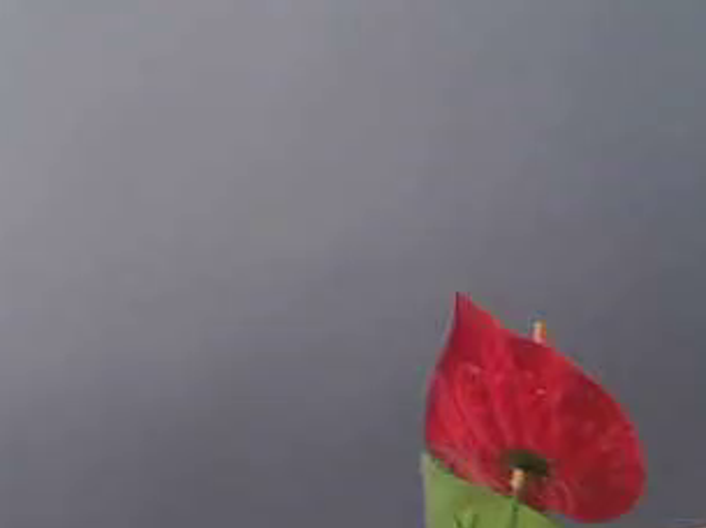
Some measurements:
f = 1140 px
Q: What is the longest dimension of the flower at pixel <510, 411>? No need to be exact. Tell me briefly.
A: Probably 10 centimetres.
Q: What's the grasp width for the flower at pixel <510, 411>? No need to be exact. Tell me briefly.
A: It measures about 6 centimetres.
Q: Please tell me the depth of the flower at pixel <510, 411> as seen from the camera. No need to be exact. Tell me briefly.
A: The depth is 48 centimetres.
